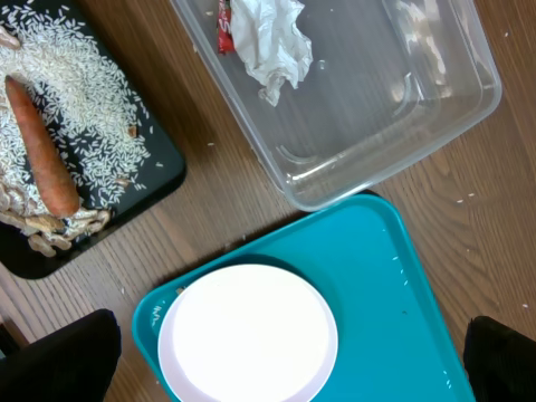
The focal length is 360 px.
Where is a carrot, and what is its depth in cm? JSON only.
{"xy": [53, 179], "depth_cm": 31.1}
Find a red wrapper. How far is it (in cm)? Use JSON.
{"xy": [227, 48], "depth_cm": 32.1}
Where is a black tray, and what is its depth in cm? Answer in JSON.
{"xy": [28, 264], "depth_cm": 33.7}
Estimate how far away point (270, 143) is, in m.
0.360
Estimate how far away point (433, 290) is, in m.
0.419
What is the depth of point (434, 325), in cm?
41.8
